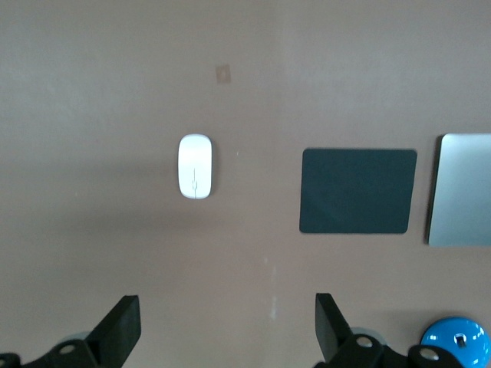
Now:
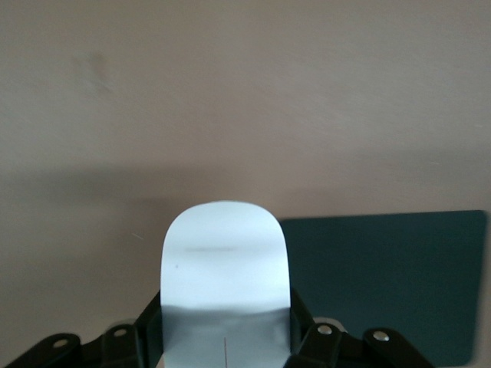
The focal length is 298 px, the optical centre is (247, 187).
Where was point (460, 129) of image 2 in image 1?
[402, 101]
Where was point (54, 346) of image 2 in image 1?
on the gripper
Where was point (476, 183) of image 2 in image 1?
[410, 129]
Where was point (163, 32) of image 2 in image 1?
[258, 51]
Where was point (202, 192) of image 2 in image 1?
[271, 128]
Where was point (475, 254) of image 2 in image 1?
[409, 168]
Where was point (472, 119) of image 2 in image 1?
[408, 95]
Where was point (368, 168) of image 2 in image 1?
[353, 119]
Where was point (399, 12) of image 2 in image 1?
[371, 42]
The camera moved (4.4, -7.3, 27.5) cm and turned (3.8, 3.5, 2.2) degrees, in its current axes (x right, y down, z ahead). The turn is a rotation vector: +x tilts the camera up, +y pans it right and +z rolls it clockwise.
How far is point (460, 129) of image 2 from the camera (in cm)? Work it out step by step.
In image 1: (402, 101)
Lens distortion: small
Corrected for the turn = (402, 101) rotated by (-3.8, -3.5, -2.2) degrees = (374, 119)
Parallax in x = 374 - 460 = -86 px
Pixels from centre = 374 - 247 = 127 px
Depth = (focal length · move right - pixels from centre · move ahead) / parallax = (298 · 4.4 - 127 · 27.5) / (-86) = (1311.2 - 3492.5) / (-86) = -2181.3 / (-86) = 25.4 cm
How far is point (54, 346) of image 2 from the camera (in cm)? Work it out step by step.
In image 1: it moves with the camera, so can't triangulate
Depth by eye ≈ 10.3 cm
